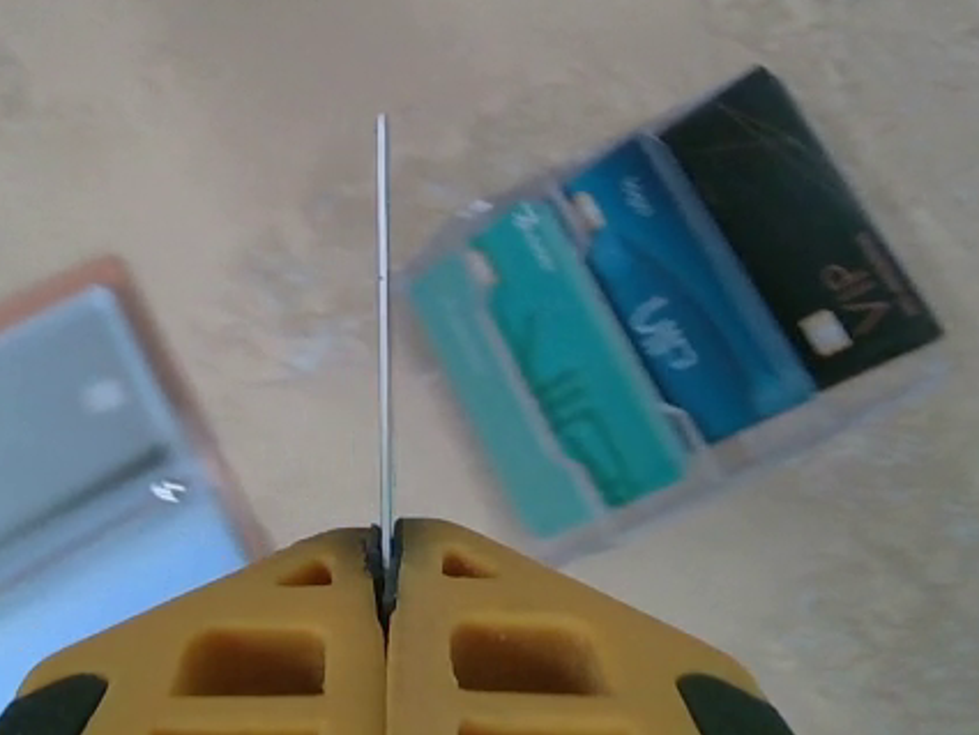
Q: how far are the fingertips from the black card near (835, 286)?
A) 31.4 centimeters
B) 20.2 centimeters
B

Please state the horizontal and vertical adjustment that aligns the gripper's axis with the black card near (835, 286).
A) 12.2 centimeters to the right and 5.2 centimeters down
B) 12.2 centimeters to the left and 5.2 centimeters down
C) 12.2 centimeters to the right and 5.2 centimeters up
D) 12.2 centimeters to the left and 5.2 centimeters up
A

